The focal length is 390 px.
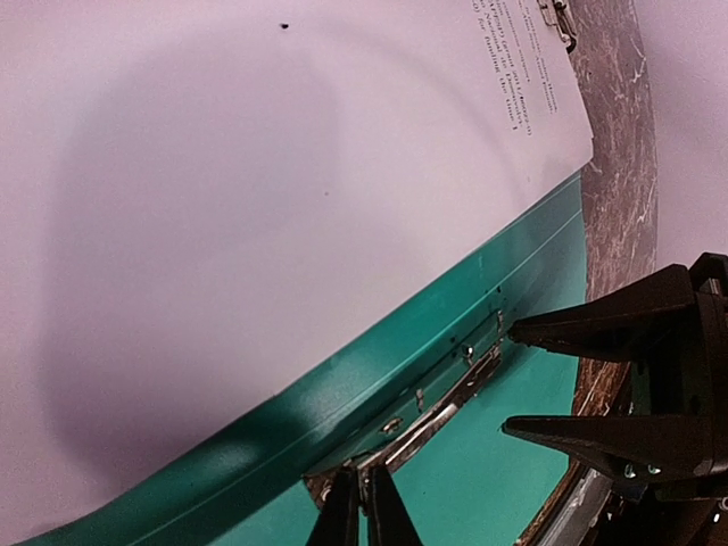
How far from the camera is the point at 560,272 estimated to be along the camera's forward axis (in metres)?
0.187

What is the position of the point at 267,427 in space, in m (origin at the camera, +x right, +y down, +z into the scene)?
(-0.020, 0.036, 0.086)

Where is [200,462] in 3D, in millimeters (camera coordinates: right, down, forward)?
(-34, 42, 76)

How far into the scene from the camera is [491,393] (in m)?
0.153

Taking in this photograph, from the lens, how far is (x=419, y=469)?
13.0 centimetres

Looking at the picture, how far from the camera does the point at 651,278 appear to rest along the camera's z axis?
13.2 centimetres

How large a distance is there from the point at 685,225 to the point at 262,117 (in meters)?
0.688

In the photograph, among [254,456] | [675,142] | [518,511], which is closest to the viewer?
[254,456]

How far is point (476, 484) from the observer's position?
0.163 metres

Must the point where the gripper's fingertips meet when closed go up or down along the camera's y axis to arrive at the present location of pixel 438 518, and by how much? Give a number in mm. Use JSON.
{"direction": "down", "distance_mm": 54}

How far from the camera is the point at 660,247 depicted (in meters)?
0.522

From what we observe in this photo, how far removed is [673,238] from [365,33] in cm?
66.8

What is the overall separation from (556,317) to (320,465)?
10.4cm

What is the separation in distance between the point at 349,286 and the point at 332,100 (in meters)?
0.045

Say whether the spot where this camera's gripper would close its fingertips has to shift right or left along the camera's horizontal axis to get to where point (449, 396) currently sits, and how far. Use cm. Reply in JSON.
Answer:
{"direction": "right", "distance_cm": 3.1}

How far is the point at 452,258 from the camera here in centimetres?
12.0

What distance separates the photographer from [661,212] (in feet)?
1.607

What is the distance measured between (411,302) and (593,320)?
81 mm

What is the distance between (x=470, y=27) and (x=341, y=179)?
81 millimetres

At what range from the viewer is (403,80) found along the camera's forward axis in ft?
0.321

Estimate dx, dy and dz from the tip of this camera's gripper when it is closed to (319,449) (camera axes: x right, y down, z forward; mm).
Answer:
(-12, -7, 5)

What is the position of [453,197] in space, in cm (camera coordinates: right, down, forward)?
(3.1, -2.4, 11.7)

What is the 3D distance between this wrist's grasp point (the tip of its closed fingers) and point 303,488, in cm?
1.7

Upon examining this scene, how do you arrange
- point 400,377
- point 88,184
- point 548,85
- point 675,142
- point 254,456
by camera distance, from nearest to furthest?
point 88,184
point 254,456
point 400,377
point 548,85
point 675,142

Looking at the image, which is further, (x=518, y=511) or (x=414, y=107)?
(x=518, y=511)

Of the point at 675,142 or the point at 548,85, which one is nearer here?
the point at 548,85

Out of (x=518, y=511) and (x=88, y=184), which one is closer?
(x=88, y=184)
